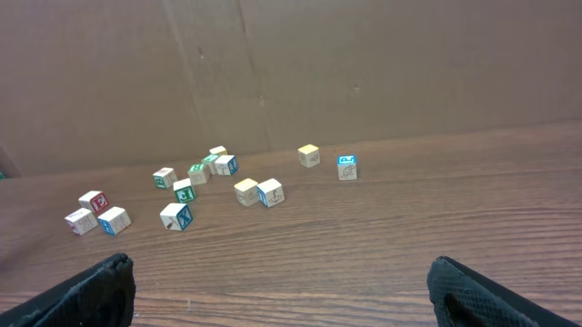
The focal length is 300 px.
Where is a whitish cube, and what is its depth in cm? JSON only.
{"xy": [271, 196], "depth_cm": 45.3}
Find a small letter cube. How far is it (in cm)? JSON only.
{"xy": [245, 187], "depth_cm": 46.6}
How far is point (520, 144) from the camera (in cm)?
49.0
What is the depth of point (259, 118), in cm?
63.2
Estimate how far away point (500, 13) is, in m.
0.479
